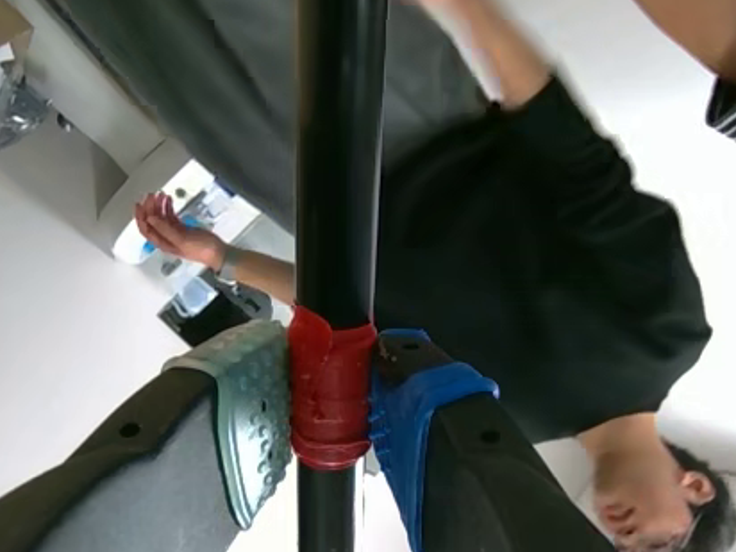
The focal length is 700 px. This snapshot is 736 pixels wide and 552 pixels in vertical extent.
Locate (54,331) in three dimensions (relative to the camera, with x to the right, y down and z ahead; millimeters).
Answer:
(-1027, 184, 2318)

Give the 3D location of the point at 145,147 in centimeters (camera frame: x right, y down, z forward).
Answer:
(-64.2, -36.9, 208.0)

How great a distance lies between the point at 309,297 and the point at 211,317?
239.2 centimetres

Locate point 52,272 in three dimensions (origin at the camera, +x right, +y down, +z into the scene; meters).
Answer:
(-1.014, -0.009, 2.292)

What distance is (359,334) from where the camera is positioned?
0.12 meters

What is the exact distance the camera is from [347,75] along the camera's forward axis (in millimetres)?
103

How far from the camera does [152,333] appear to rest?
2430 millimetres

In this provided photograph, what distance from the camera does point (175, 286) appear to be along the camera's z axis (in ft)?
7.94

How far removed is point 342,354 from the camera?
118 mm

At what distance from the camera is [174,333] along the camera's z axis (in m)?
2.45

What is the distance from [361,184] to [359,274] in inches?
0.59

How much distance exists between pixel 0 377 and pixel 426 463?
251.3 cm

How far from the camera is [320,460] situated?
123 millimetres

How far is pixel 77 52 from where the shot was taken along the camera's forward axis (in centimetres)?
204.6

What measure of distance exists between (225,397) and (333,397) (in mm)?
23

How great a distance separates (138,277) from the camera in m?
2.38
